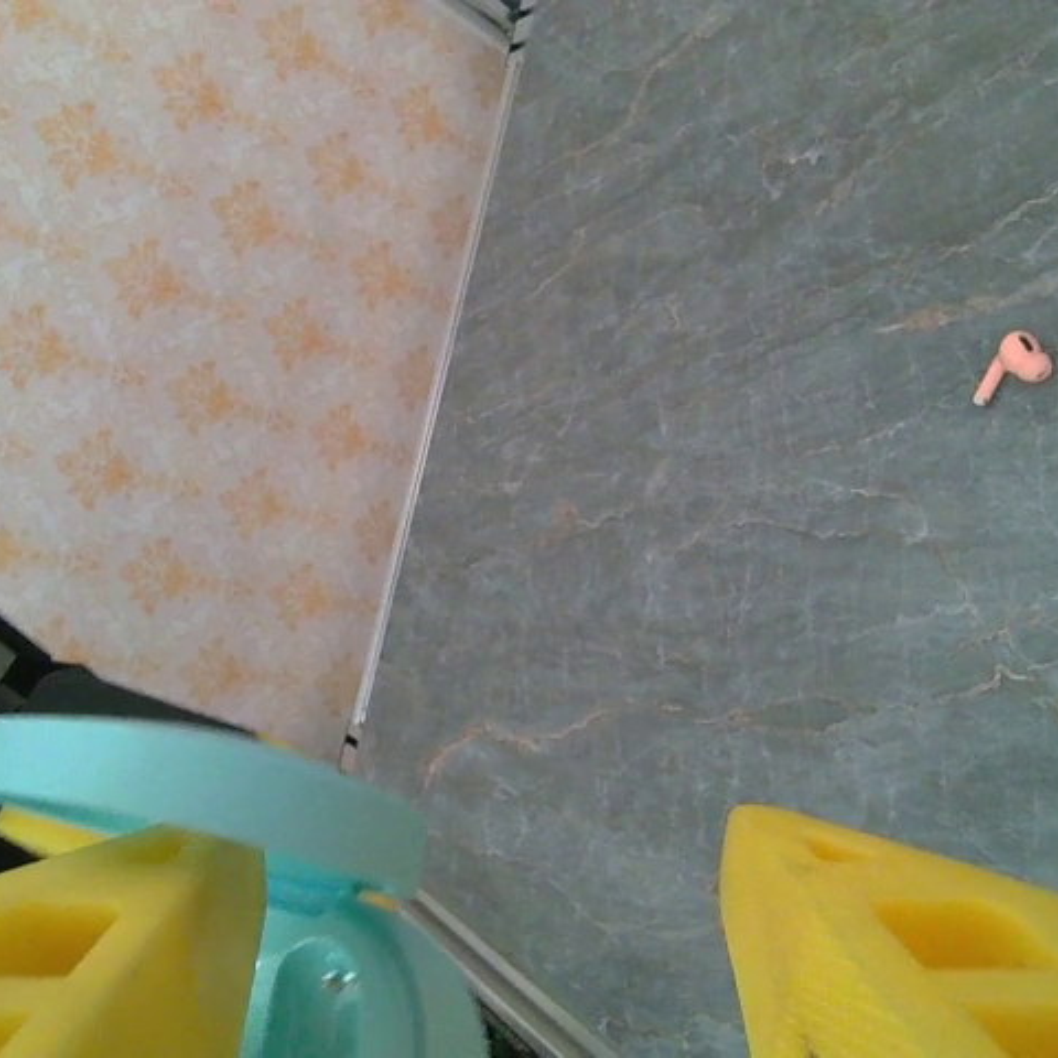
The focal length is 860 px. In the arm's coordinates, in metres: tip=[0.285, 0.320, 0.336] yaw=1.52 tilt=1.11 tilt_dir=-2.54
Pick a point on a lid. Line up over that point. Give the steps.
Lid: at (197, 796)
Going straight down, the gripper lands at: (492, 845)
Gap right in the picture ≈ 0.001 m
Gap up in the picture ≈ 0.004 m
Picture right, in the arm's axes = (cos(yaw), sin(yaw)) = (cos(1.52), sin(1.52)) = (0.051, 0.999)
Picture up, in the arm's axes = (-sin(yaw), cos(yaw)) = (-0.999, 0.051)
Move = gap right * picture right + gap up * picture up = 0.001 * (0.051, 0.999) + 0.004 * (-0.999, 0.051) = (-0.004, 0.001) m
Target = tip + move = (0.285, 0.320) + (-0.004, 0.001) = (0.281, 0.321) m
Distance to move = sqrt((-0.004)^2 + 0.001^2) = 0.004 m
Lined up to begin with (within 0.02 m)? 0.004 < 0.02, so yes
